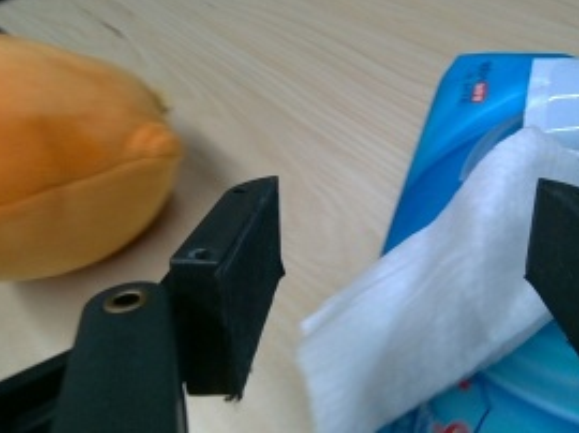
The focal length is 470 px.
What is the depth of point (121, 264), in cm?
24.3
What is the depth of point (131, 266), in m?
0.241
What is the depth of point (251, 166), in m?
0.280
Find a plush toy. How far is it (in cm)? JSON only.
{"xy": [46, 148], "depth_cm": 18.1}
